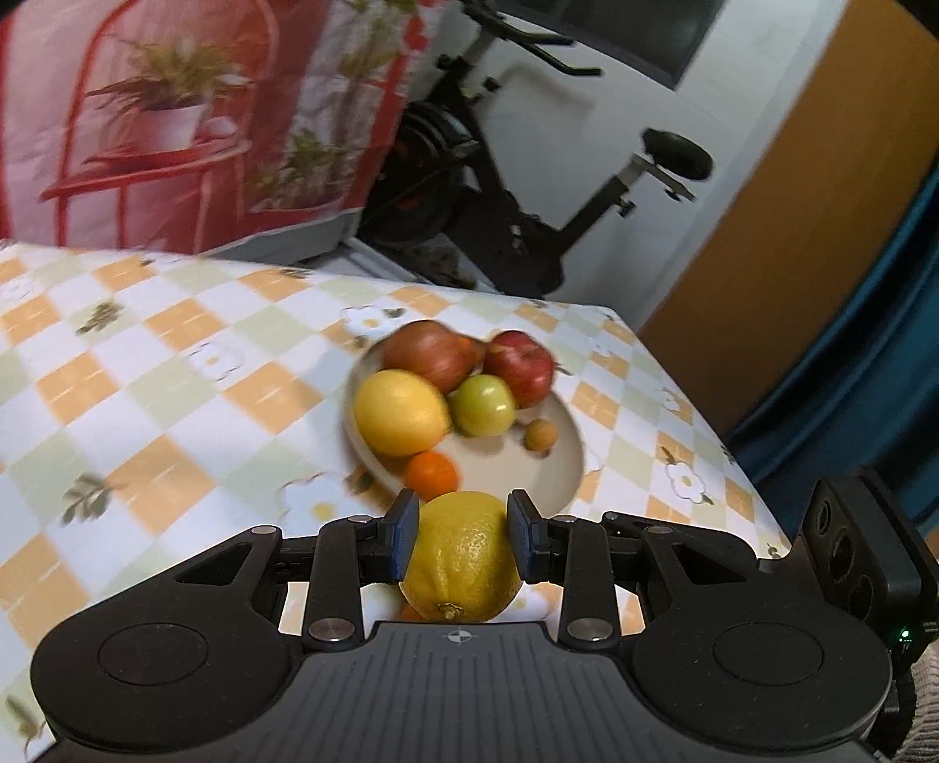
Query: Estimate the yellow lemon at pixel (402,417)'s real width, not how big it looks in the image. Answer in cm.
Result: 5.8 cm
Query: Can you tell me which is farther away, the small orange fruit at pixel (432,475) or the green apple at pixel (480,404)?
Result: The green apple
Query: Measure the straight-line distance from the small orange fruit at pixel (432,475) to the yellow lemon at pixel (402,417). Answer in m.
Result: 0.040 m
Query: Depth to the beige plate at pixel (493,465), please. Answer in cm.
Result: 33.4 cm
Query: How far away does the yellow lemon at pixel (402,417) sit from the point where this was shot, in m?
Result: 0.271 m
